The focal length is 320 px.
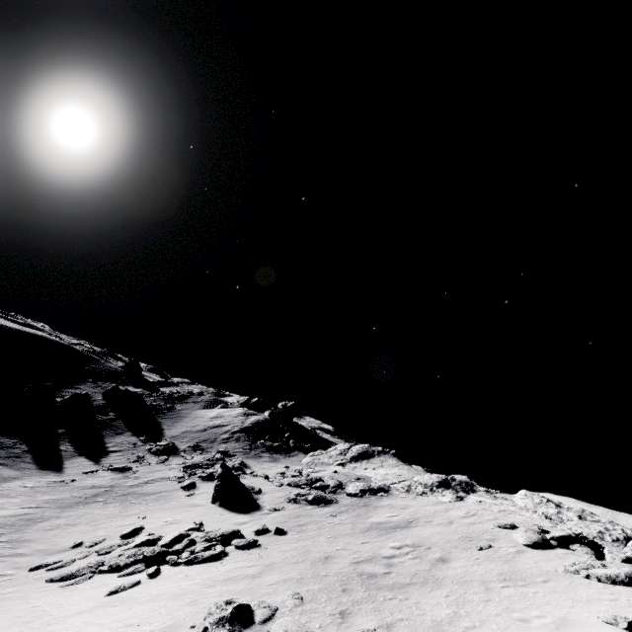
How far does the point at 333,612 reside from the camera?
26.7 ft

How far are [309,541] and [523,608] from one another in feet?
26.3

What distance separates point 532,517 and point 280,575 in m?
14.9

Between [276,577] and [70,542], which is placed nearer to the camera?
[276,577]

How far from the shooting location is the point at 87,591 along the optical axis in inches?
414

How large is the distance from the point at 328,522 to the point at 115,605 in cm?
991

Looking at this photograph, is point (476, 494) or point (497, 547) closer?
point (497, 547)

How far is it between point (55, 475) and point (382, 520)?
25.6 meters

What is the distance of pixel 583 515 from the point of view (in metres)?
17.0

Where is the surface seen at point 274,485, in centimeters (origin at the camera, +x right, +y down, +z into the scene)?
(-312, 1259, 2350)

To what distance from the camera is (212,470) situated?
86.7 ft

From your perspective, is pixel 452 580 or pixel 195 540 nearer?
pixel 452 580

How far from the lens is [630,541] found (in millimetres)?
13875

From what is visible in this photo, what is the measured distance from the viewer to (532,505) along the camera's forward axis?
18812 millimetres

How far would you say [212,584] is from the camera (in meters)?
10.1

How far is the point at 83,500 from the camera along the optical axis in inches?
842

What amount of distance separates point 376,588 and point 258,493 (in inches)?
562

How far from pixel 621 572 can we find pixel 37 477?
113 ft

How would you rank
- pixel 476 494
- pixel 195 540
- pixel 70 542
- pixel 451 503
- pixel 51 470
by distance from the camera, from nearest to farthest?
pixel 195 540 → pixel 70 542 → pixel 451 503 → pixel 476 494 → pixel 51 470

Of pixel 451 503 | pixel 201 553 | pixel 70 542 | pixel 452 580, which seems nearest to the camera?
pixel 452 580

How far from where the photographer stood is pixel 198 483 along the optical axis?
81.3 ft

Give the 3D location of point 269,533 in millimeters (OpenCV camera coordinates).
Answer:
(-2231, 10357, 15031)

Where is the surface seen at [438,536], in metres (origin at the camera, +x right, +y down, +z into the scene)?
(5.50, 9.88, 14.15)
